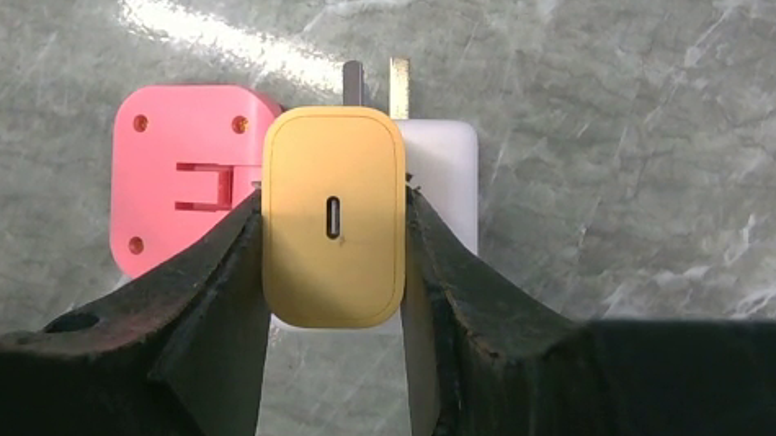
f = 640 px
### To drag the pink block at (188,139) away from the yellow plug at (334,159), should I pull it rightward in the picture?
no

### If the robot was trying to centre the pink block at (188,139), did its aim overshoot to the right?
yes

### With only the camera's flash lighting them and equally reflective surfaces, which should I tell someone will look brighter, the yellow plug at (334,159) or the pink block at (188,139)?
the yellow plug

